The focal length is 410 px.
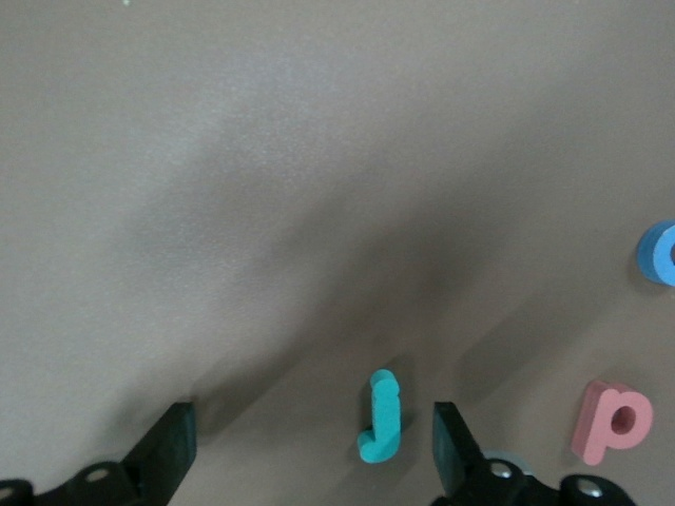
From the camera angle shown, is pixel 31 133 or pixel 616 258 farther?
pixel 616 258

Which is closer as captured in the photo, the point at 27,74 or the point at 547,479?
the point at 27,74

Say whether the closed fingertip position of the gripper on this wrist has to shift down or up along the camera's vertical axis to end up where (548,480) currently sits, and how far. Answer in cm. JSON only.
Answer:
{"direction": "down", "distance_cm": 3.0}

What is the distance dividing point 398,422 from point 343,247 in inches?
2.66

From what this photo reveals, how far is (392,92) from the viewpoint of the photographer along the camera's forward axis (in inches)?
5.54

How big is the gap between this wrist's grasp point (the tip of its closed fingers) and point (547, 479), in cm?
10.0

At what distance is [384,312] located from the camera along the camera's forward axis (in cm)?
15.1

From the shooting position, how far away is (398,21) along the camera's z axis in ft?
0.451

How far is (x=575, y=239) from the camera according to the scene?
0.154 metres

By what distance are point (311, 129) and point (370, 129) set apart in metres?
0.020

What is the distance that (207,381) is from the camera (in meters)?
0.149

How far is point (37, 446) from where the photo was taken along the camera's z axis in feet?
0.481

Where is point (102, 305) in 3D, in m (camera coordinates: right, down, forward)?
(-0.083, 0.017, 0.142)

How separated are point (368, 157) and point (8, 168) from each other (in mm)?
119

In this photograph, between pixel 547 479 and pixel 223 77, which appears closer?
pixel 223 77

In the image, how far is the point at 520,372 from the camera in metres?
0.159

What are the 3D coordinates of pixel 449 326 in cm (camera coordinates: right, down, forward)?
(4.1, 2.6, 15.4)

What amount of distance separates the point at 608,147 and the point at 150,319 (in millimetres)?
178

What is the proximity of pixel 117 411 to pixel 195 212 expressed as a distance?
3.09 inches

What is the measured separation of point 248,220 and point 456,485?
10.5 centimetres

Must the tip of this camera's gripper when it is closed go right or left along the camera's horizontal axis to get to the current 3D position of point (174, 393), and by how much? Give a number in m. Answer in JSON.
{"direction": "left", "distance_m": 0.050}

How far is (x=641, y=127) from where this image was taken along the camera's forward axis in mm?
150

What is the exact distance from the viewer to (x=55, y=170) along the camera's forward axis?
13.4 centimetres

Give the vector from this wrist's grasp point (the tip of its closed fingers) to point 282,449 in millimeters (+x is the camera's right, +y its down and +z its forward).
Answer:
(-12, 11, -9)

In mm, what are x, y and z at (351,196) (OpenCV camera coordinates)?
(4, -21, 144)
